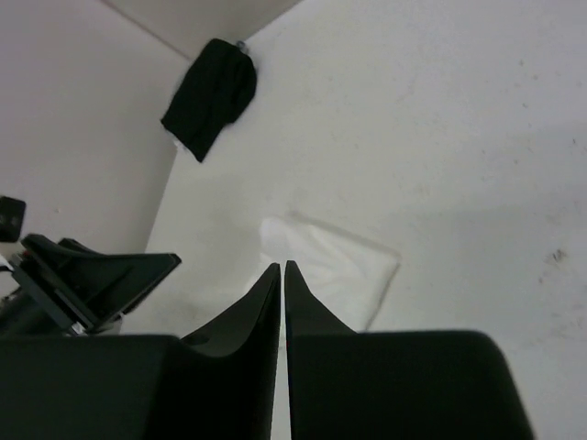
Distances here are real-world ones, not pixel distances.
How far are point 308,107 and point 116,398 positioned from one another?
0.482 meters

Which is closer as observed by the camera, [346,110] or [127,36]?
[346,110]

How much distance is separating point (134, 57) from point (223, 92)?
0.336 m

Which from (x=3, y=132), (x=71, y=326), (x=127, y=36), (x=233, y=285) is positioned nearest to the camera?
(x=71, y=326)

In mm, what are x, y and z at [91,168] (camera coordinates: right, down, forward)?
(-427, -116, 750)

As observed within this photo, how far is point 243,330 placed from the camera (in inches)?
3.20

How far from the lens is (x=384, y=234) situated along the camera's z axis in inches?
12.81

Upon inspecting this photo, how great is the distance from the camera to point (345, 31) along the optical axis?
0.475 meters

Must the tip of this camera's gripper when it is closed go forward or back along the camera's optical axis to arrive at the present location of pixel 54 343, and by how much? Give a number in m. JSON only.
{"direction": "back", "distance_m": 0.115}

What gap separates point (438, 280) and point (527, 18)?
226 mm

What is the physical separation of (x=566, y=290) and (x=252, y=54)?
2.054ft

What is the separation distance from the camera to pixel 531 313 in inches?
8.84

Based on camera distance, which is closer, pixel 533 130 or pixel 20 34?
pixel 533 130

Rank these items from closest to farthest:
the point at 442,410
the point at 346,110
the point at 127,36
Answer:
the point at 442,410, the point at 346,110, the point at 127,36

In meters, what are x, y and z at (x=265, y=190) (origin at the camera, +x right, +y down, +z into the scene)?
(-0.040, -0.045, 0.492)

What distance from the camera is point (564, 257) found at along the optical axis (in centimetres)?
22.1

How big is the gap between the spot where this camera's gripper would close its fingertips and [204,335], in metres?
0.073

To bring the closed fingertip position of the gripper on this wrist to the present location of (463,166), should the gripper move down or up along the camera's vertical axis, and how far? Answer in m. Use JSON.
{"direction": "up", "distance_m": 0.065}

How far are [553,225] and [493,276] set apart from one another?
0.162 feet

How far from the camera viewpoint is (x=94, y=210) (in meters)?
0.751

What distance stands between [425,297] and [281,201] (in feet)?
0.760

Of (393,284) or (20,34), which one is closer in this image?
(393,284)

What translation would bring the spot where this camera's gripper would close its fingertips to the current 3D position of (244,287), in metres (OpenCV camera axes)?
(-0.059, 0.062, 0.307)

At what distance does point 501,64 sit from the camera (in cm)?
29.5

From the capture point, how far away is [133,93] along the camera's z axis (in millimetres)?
813

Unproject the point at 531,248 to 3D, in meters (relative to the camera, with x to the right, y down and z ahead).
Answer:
(0.156, 0.017, 0.236)

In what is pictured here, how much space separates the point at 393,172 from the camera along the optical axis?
1.119 feet
